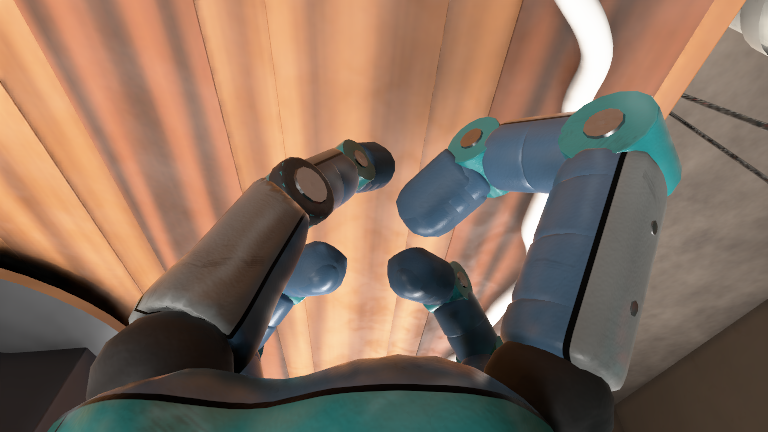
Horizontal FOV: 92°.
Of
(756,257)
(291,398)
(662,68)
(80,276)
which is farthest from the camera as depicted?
(756,257)

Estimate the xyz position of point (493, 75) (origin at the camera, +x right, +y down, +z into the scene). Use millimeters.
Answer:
(58, -75, 198)

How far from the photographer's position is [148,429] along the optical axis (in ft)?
0.110

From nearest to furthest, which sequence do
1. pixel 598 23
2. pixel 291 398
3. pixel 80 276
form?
pixel 291 398 < pixel 598 23 < pixel 80 276

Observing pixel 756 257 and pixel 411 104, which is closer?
pixel 411 104

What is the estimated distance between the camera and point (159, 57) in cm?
19.4

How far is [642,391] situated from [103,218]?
9.658ft

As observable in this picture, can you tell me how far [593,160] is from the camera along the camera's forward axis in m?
0.057

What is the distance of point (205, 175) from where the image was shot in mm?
248

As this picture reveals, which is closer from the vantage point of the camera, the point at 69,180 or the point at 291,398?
the point at 291,398

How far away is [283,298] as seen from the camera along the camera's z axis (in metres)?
0.115

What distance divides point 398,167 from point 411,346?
25.1 centimetres

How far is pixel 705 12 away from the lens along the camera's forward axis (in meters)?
0.172

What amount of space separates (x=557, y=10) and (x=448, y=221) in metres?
0.147

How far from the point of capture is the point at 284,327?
1.290 feet

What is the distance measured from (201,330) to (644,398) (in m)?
2.995

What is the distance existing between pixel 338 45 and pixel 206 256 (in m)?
0.162

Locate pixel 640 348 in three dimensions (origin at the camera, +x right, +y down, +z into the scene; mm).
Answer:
(1370, 708, 1981)

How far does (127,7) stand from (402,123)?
0.147 meters

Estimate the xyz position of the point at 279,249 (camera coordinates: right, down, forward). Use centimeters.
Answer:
(-1.8, 0.6, 6.3)

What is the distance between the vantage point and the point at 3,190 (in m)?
0.263

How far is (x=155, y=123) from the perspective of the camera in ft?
0.726

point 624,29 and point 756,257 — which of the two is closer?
point 624,29
